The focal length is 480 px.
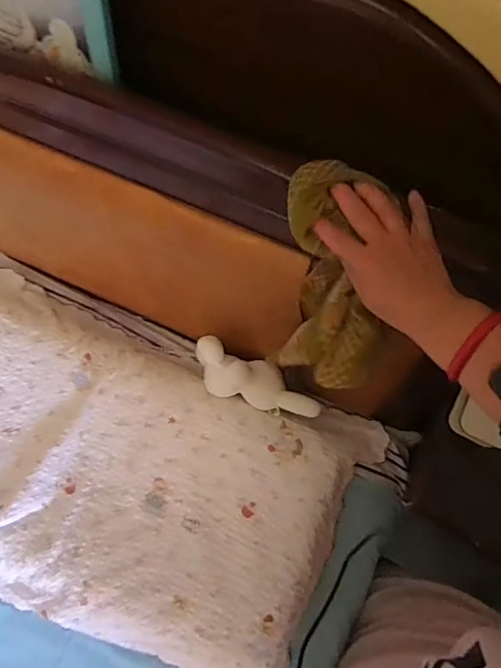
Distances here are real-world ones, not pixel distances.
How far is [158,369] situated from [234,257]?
0.214 m

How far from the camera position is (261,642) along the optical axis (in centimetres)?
56.3

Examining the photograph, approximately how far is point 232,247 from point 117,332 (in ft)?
0.881

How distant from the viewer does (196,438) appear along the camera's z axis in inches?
25.13

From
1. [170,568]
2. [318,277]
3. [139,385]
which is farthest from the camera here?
[139,385]

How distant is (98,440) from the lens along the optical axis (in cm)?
65.1

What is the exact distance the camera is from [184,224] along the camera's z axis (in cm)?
56.7

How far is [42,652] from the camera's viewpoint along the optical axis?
0.634 meters

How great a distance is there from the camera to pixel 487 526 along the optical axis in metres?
0.616

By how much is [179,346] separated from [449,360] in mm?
453

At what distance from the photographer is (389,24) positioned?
0.406m

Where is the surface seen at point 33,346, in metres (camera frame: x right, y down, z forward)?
(-0.311, 0.018, 0.675)

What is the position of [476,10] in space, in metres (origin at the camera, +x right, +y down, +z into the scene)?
(0.173, -0.248, 0.367)

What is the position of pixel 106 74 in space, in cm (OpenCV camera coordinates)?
(-16.1, -28.8, 52.3)

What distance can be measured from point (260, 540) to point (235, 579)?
0.055 meters

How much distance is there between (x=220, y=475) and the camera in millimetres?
627

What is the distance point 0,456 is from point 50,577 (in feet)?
0.572

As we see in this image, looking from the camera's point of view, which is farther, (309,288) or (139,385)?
(139,385)

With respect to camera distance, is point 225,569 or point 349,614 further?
point 349,614

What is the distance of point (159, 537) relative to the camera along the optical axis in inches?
24.05

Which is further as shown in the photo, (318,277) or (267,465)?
(267,465)

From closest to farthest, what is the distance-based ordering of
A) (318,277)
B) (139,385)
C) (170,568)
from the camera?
(318,277), (170,568), (139,385)

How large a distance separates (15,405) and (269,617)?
44.0 cm
